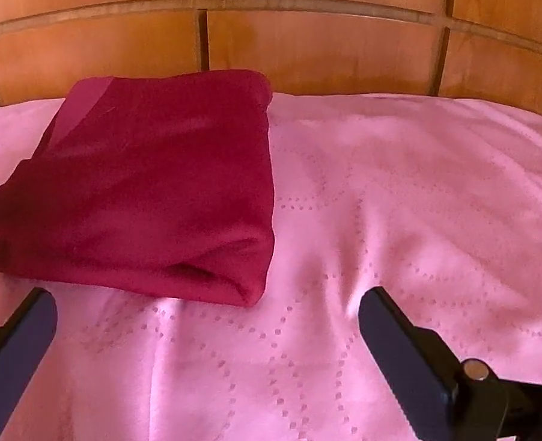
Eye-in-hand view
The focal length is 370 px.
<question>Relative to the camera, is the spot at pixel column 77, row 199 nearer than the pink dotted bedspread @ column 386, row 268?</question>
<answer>Yep</answer>
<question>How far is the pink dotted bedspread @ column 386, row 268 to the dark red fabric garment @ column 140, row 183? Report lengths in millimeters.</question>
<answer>176 mm</answer>
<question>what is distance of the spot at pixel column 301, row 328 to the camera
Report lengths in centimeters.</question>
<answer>21.3 cm</answer>
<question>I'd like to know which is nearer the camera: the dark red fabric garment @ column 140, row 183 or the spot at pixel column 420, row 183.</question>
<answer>The dark red fabric garment @ column 140, row 183</answer>
